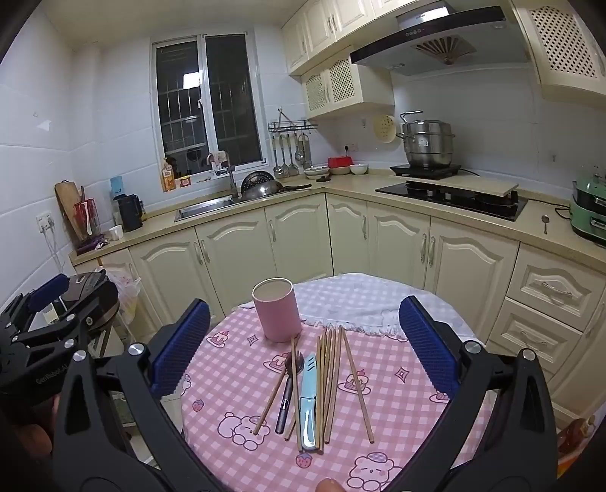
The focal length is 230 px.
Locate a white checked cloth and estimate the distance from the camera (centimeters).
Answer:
(352,299), 53.4 centimeters

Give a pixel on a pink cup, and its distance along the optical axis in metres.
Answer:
(277,309), 0.408 metres

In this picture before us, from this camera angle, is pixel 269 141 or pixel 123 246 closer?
pixel 123 246

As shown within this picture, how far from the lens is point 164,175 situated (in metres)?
1.534

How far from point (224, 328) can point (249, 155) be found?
1.688 meters

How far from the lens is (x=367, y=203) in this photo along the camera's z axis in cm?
121.6

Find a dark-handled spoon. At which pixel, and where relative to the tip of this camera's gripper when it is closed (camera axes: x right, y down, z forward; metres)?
(290, 386), offset (-0.026, 0.219, 0.199)

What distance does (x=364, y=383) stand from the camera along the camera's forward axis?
31.5 centimetres

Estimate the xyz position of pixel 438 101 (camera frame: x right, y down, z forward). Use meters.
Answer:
(0.829, -0.821, 1.112)

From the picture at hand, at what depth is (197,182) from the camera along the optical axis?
168.8 cm

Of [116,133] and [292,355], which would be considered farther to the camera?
[116,133]

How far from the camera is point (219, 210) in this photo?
127.6 cm

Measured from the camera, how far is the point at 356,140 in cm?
190.7

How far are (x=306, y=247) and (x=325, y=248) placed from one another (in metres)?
0.162

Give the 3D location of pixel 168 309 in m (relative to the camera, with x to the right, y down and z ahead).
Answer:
(-0.854, 0.478, 1.230)

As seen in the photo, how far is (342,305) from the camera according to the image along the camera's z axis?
519 mm

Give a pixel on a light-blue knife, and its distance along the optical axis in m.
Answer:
(308, 401), 0.288 m

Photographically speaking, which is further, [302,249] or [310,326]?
[302,249]

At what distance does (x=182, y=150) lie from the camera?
1.614 meters

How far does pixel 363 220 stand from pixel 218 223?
2.689ft

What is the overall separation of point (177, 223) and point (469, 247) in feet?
4.674

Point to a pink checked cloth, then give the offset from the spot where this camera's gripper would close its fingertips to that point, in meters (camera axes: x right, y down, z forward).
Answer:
(242,379), offset (-0.113, 0.226, 0.221)

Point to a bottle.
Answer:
(576, 432)
